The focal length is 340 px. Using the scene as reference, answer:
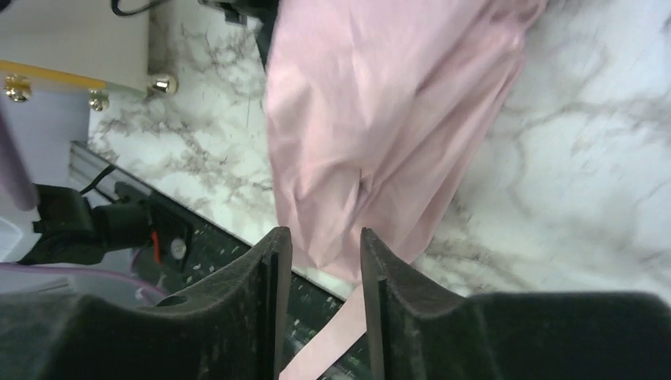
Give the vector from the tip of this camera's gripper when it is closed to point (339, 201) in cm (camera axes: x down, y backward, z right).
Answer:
(-1.4, -3.1, 0.6)

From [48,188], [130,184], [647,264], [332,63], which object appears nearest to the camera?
[332,63]

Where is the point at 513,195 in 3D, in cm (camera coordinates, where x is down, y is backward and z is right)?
(0.3, -23.0, 11.9)

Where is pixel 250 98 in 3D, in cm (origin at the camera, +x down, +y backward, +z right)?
(-9.9, -36.4, -9.2)

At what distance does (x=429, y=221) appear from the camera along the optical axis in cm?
24.6

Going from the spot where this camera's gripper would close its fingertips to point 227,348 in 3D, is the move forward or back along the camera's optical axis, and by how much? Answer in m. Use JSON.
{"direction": "back", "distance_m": 0.090}

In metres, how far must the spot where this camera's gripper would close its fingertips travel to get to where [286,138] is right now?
0.05

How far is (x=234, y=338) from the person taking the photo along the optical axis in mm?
63

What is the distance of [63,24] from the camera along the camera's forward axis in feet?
1.01

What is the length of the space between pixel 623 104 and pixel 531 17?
7.4 cm

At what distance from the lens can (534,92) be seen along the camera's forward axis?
0.22 meters

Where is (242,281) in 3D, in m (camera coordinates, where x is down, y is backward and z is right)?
(0.023, -0.087, -0.024)

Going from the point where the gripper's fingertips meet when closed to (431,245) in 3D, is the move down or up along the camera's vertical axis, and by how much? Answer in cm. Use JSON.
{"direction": "down", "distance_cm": 2.2}

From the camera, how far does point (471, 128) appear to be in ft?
0.64

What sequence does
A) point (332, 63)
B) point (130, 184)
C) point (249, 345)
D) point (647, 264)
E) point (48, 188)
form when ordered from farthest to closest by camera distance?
point (130, 184), point (48, 188), point (647, 264), point (332, 63), point (249, 345)

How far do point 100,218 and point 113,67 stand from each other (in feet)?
0.62

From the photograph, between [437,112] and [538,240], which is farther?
[538,240]

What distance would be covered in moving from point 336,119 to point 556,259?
0.563 ft

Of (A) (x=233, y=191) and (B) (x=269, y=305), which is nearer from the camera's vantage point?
(B) (x=269, y=305)

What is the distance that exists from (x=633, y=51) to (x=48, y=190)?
536mm

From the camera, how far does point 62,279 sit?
65.7 centimetres

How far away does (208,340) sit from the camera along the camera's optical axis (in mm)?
51

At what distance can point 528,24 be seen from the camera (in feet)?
0.69

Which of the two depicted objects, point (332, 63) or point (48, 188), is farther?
point (48, 188)

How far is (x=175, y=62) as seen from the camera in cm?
43.6

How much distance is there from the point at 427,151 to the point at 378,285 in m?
0.13

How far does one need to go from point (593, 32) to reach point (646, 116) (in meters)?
0.06
